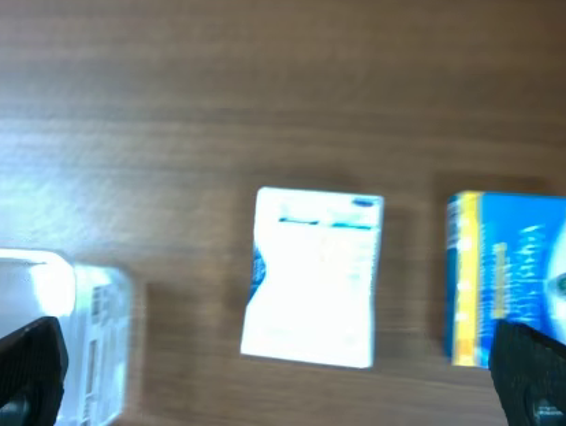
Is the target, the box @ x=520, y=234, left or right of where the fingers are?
right
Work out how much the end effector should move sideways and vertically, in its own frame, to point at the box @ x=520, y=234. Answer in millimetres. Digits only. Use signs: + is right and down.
(147, 80)
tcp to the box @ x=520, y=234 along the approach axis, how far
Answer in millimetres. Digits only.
172
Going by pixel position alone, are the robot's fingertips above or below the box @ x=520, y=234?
below
